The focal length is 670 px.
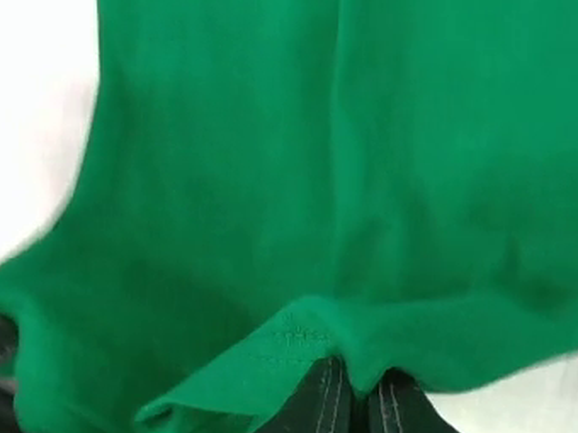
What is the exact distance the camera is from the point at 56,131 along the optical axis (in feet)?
1.034

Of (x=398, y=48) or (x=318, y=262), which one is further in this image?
(x=318, y=262)

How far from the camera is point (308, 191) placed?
0.229 m

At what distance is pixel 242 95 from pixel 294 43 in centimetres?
2.8

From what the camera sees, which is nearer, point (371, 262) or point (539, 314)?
point (539, 314)

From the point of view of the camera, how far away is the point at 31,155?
32.8 centimetres

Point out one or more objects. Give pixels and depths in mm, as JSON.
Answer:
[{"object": "cloth", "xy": [400, 133], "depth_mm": 208}]

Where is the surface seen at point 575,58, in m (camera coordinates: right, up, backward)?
(0.077, 0.043, -0.178)

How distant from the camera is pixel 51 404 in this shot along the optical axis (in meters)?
0.209

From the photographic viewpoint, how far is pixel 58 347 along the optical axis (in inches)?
8.45

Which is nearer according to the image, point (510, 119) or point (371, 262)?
point (510, 119)

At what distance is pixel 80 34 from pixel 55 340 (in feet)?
0.459

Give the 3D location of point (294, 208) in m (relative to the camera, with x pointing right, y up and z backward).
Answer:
(0.002, 0.003, -0.234)

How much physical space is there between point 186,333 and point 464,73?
136mm

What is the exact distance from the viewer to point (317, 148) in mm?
226

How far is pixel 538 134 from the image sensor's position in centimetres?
18.5

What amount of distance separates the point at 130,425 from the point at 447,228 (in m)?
0.120

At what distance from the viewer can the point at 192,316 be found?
25.5 cm
